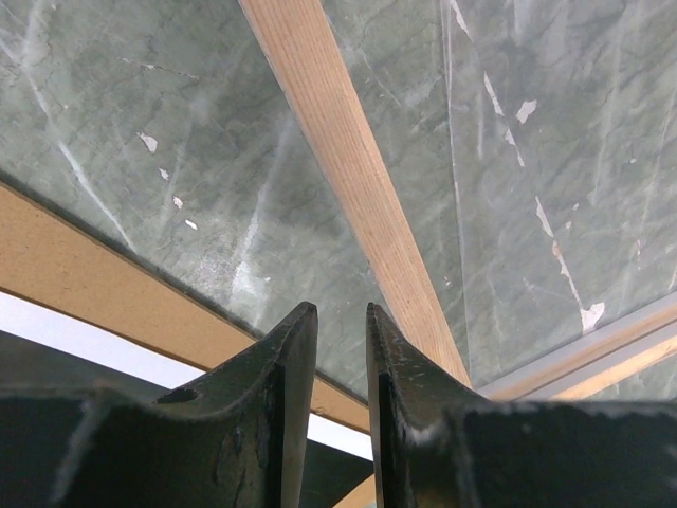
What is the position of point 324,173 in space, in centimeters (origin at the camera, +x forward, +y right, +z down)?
(15.8, -0.5, -2.8)

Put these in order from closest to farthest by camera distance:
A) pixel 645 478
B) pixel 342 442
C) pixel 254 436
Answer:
pixel 645 478, pixel 254 436, pixel 342 442

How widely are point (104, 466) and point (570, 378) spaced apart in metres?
0.25

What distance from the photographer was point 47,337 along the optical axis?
0.17 m

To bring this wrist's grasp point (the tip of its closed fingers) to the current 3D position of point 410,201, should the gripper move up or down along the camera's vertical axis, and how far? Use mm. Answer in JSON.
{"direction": "up", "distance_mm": 38}

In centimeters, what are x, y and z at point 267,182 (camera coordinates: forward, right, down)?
(15.6, -2.4, -2.4)

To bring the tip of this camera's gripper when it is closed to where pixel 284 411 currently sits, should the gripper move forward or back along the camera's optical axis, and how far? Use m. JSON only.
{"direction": "back", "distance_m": 0.059}

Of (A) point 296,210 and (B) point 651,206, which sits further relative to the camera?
(B) point 651,206

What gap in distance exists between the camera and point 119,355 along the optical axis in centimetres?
17.6

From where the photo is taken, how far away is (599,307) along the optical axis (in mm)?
229

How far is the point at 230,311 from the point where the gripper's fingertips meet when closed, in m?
0.05

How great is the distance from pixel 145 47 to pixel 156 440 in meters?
0.12

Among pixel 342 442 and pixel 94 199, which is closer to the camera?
pixel 94 199

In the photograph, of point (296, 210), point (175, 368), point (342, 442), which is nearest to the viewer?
point (296, 210)

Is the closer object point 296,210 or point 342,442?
point 296,210

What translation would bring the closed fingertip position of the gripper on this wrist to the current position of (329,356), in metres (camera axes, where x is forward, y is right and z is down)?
(0.057, -0.004, 0.028)

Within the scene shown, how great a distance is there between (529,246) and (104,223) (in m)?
0.17

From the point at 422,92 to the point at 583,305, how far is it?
146 millimetres

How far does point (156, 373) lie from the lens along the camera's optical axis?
0.18m

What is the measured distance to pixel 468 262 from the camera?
7.64 inches

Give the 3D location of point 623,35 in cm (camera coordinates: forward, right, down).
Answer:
(15.5, 10.0, -7.7)

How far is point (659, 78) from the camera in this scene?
0.547 ft

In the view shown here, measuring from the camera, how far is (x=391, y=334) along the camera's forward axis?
11.0 cm

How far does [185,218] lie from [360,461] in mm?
166

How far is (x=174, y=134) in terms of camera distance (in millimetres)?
142

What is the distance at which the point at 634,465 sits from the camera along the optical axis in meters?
0.03

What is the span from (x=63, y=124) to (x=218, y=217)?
52 millimetres
